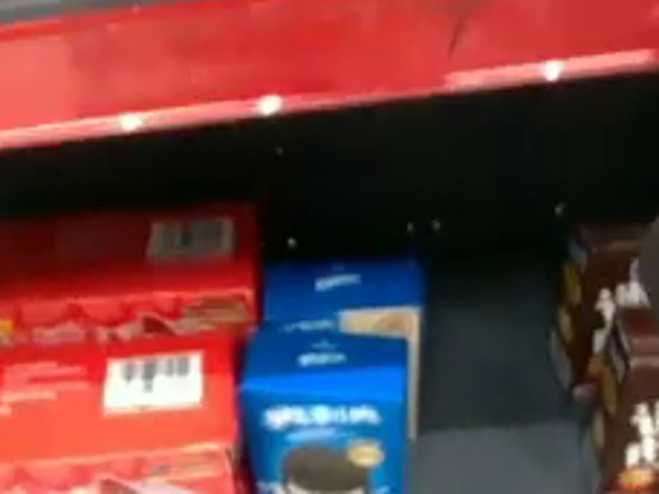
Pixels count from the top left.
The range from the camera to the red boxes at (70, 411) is 25.3 inches.
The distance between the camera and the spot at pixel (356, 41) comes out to 12.9 inches.
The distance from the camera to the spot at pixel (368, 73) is 13.1 inches.
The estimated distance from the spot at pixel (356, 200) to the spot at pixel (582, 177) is 7.2 inches.
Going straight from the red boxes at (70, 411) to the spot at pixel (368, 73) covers 15.9 inches.
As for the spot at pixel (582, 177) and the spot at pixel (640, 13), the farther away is the spot at pixel (582, 177).
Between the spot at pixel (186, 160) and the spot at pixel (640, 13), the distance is 18.6 inches.
